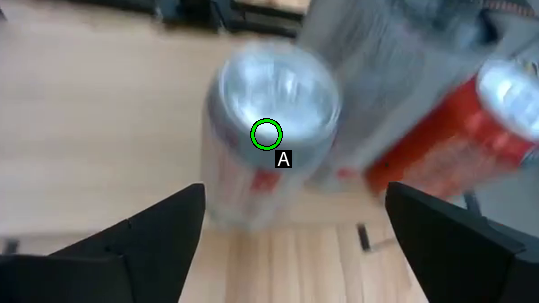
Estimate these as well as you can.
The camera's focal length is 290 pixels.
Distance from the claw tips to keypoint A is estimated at 1.2 inches.
